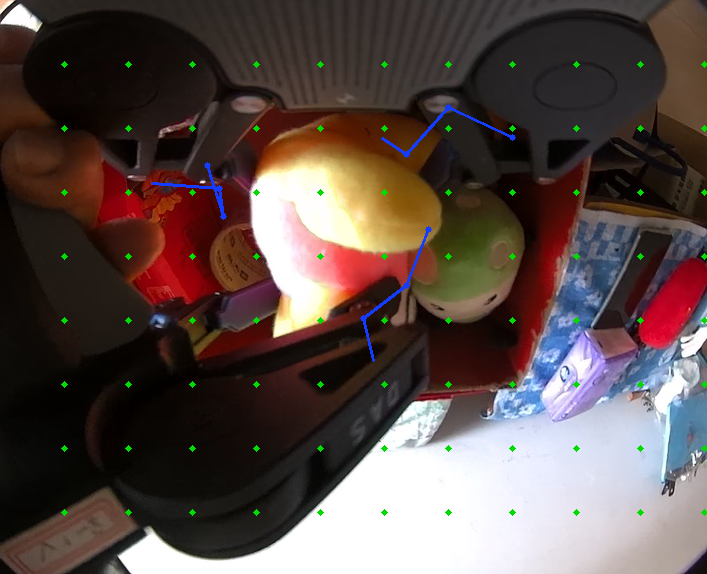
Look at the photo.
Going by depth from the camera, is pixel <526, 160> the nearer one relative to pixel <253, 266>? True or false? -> True.
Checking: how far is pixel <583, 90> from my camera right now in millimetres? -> It's 45 mm away.
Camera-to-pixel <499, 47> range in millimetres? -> Roughly 41 mm from the viewpoint.
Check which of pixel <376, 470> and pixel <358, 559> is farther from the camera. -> My answer is pixel <376, 470>.
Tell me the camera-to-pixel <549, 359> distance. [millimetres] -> Looks like 388 mm.
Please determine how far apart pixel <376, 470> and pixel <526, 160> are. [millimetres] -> It comes to 584 mm.
